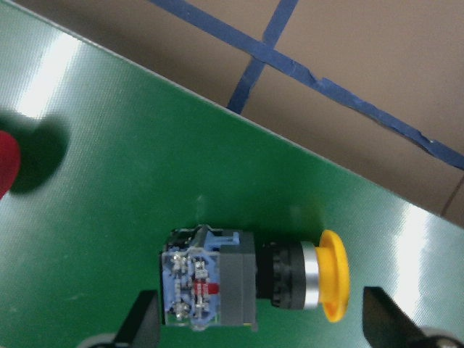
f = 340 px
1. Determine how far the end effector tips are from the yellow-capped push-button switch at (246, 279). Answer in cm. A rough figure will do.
3cm.
